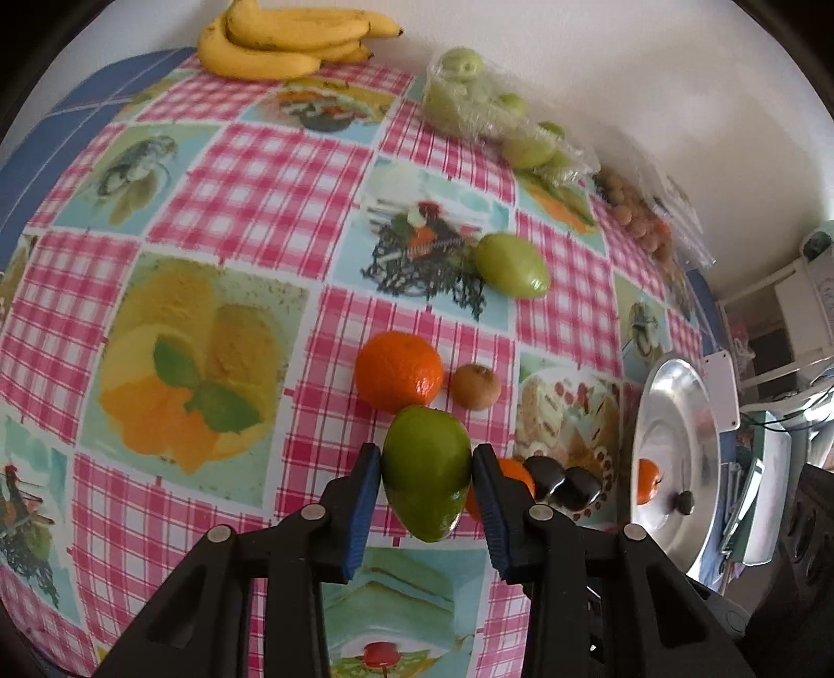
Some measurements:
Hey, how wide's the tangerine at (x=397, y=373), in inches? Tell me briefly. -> The width of the tangerine at (x=397, y=373) is 1.6 inches.
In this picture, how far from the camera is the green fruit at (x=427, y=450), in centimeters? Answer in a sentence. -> Looking through the camera, the green fruit at (x=427, y=450) is about 11.5 centimeters away.
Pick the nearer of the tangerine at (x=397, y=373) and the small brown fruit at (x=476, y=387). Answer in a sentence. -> Of the tangerine at (x=397, y=373) and the small brown fruit at (x=476, y=387), the lower depth value goes to the tangerine.
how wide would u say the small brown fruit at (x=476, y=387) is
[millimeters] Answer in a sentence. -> The real-world width of the small brown fruit at (x=476, y=387) is close to 27 millimeters.
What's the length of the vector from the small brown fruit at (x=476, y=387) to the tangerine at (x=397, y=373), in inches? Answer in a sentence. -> Measured in 3D, the distance from the small brown fruit at (x=476, y=387) to the tangerine at (x=397, y=373) is 1.8 inches.
